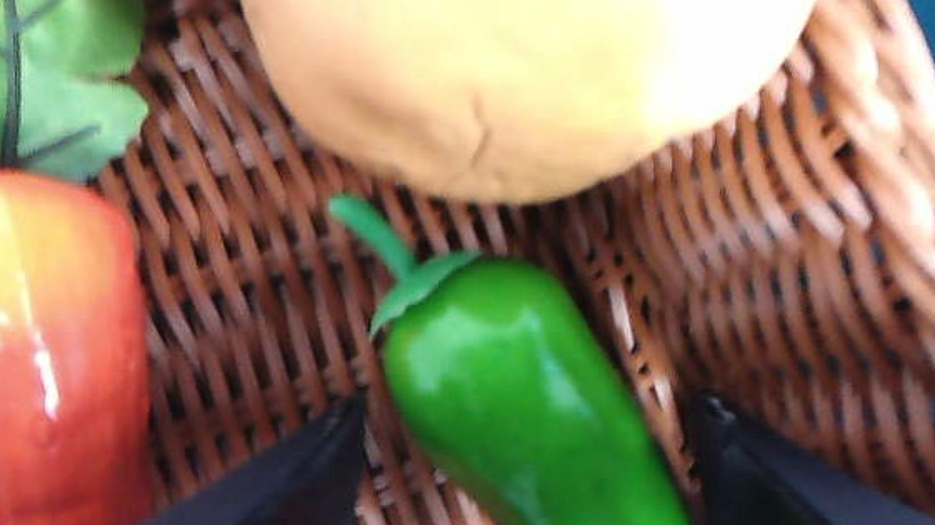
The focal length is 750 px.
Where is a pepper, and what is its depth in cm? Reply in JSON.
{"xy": [544, 455], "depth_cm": 11.4}
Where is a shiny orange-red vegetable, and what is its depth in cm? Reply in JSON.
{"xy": [52, 367], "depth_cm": 10.7}
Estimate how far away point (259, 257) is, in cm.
14.4
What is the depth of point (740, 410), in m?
0.123
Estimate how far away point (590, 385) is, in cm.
11.7
